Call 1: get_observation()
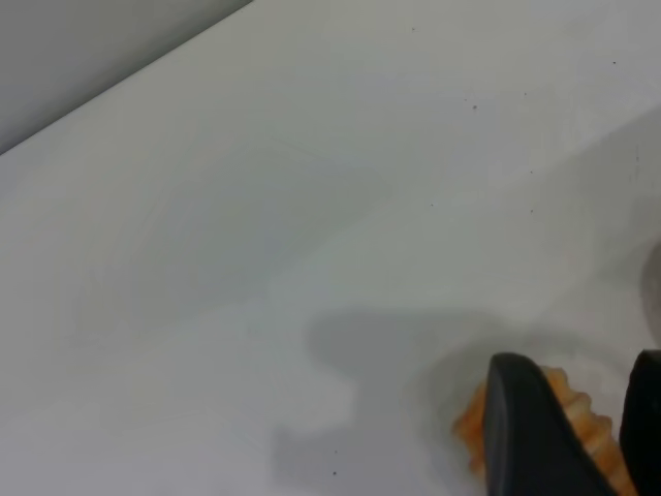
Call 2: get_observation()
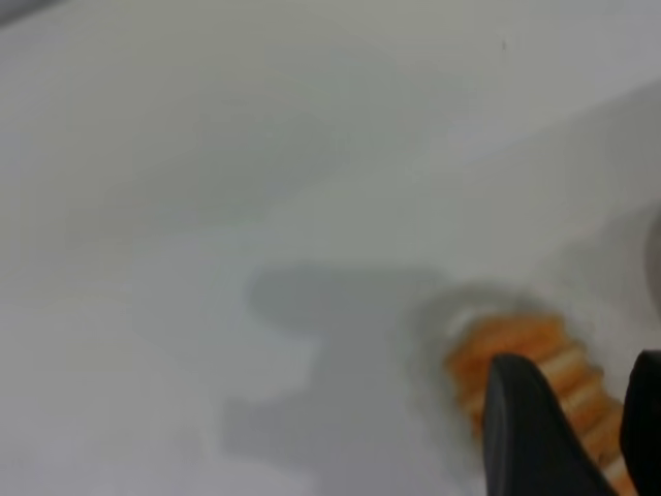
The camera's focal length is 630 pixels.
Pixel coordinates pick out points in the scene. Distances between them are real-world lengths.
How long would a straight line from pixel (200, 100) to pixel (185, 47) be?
3.1cm
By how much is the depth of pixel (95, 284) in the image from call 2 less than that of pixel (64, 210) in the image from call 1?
5.1cm
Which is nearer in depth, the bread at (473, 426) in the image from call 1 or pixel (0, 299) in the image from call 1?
The bread at (473, 426) in the image from call 1
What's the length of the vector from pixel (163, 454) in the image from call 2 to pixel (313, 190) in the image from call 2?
14.7cm
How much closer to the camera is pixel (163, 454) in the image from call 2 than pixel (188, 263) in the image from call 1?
4.8cm
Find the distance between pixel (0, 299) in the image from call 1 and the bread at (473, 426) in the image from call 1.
27.0cm
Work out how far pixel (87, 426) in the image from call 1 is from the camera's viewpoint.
34.2cm
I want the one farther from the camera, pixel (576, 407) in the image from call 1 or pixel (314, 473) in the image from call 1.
Pixel (314, 473) in the image from call 1
